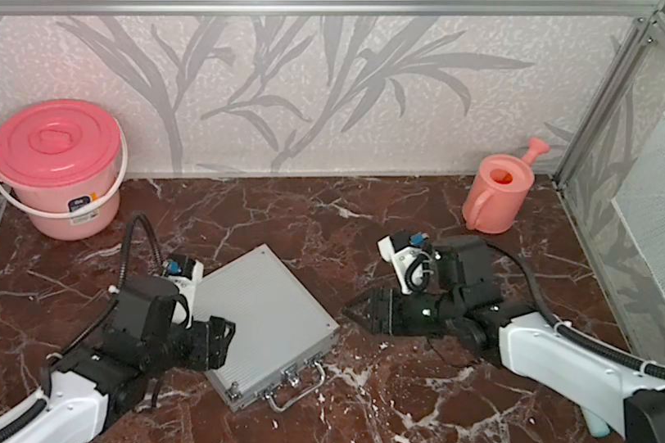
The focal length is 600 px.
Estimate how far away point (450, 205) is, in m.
1.191
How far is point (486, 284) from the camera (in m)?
0.724
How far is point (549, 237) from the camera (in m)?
1.140
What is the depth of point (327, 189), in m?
1.217
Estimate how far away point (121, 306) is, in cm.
66.4
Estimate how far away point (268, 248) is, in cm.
104.2
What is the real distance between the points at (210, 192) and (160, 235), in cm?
14.3
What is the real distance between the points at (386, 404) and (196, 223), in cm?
48.2
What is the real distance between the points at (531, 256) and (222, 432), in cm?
65.1
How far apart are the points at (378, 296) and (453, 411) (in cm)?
25.9
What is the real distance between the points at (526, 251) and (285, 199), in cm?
46.1
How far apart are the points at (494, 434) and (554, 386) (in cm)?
33.8
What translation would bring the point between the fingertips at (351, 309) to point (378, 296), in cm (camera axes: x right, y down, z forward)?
2.3, -3.0, -8.4
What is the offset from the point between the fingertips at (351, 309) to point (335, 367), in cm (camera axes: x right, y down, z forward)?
-1.4, 10.2, 7.2
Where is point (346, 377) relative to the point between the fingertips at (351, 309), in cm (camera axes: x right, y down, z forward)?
0.2, 11.6, 6.0
